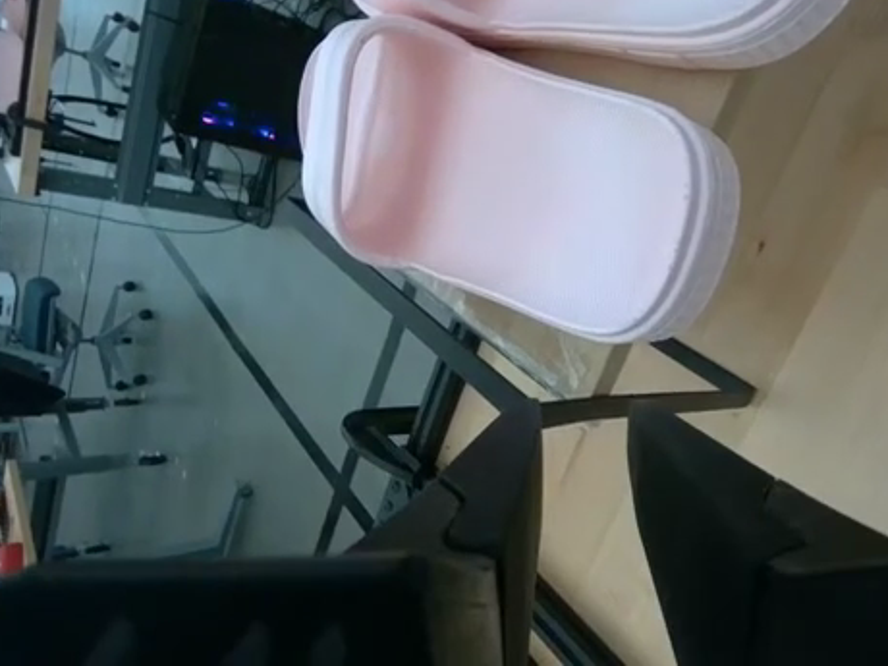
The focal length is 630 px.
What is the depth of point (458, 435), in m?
0.51
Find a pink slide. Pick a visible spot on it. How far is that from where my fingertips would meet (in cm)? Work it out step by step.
Where the fingertips would meet: at (589, 433), depth: about 11.0 cm
Pink slide: at (512, 180), depth: about 22.2 cm
Ahead = object depth - fingertip depth = 22.2 - 11.0 = 11.2 cm
Right of the fingertips: about -1.7 cm
Down from the fingertips: about -7.0 cm
Straight-line distance = sqrt(ahead^2 + right^2 + down^2) = sqrt(11.2^2 + (-1.7)^2 + (-7.0)^2) = 13.3 cm
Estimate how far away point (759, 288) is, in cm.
34.2
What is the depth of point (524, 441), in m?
0.09
